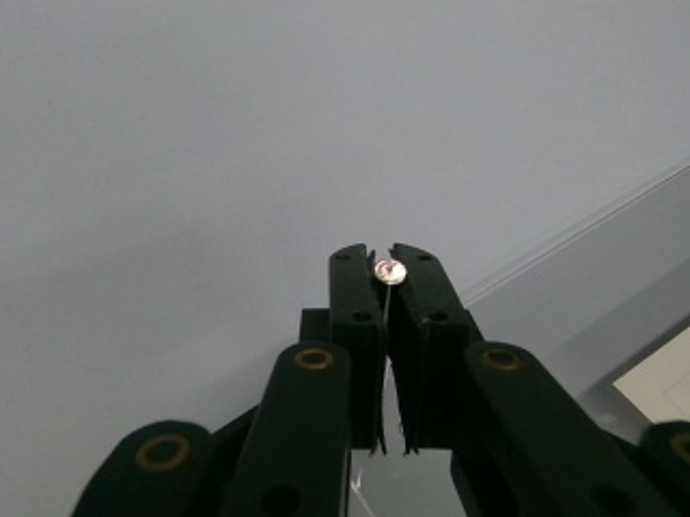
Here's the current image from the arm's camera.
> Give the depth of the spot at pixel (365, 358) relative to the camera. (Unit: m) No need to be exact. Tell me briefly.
Roughly 0.08 m.
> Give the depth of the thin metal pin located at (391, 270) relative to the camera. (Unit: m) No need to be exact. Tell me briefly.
Roughly 0.10 m.
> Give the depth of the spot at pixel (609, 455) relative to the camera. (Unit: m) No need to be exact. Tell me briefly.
Roughly 0.05 m.
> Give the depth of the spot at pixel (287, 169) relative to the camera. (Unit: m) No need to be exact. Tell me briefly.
Roughly 0.16 m.
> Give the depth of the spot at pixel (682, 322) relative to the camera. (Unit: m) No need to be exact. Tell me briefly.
Roughly 0.18 m.
